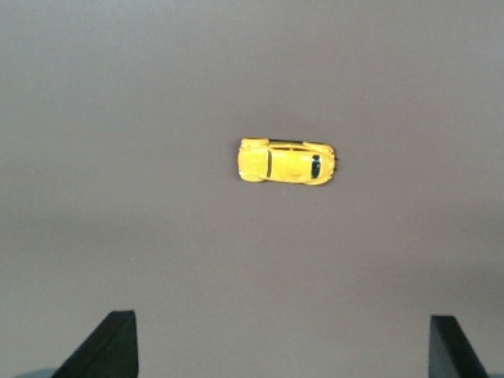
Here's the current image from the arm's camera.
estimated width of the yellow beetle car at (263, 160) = 0.044 m
